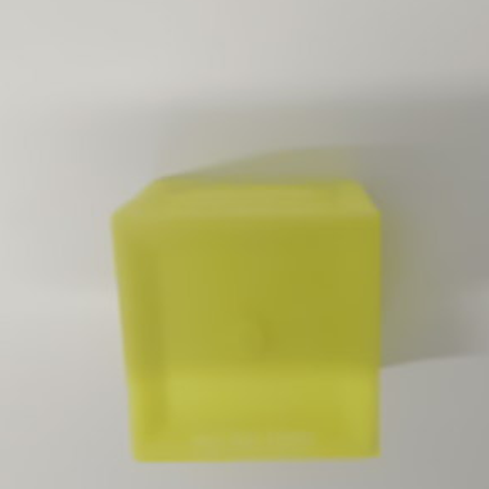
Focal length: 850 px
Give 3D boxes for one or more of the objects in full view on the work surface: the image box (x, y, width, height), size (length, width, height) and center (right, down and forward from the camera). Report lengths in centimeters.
- yellow cube: [113, 178, 267, 282]; [5.5, 5.2, 5.4]; [0.3, 1.4, 20.0] cm

